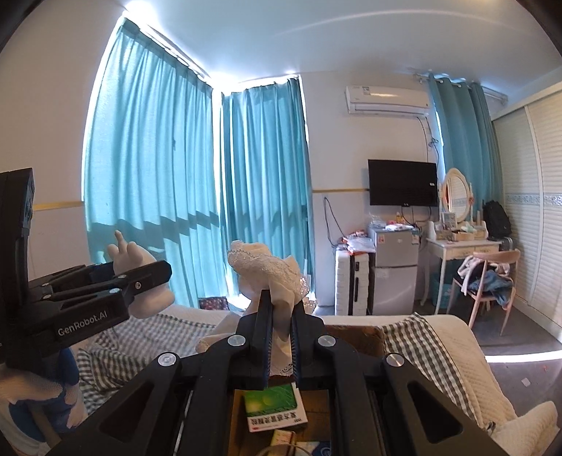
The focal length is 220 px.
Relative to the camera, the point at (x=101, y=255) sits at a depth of 90.0 centimeters.
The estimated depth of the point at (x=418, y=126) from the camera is 183.3 centimeters.
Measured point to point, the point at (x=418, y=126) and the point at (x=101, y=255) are 279.6 centimeters apart.
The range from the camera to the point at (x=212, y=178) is 220.7 centimeters.
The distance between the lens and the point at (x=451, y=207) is 176.0 centimeters.
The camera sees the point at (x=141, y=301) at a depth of 15.2 centimeters.
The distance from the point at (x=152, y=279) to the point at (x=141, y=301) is 2.6 centimeters.
